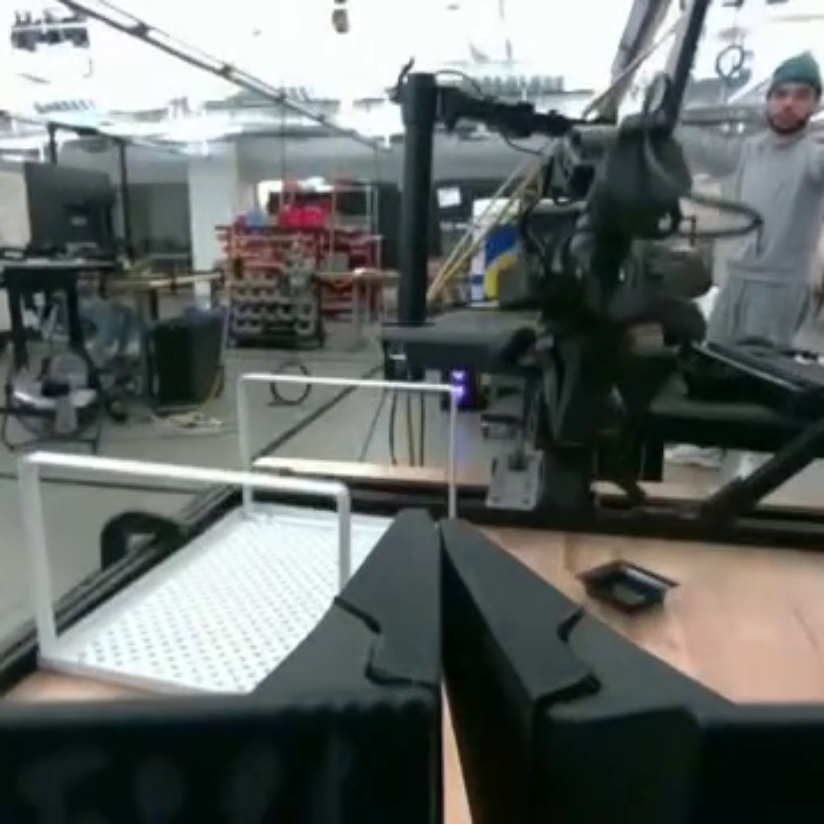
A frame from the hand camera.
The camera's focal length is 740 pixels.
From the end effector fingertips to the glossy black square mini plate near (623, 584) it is 42.7 cm.
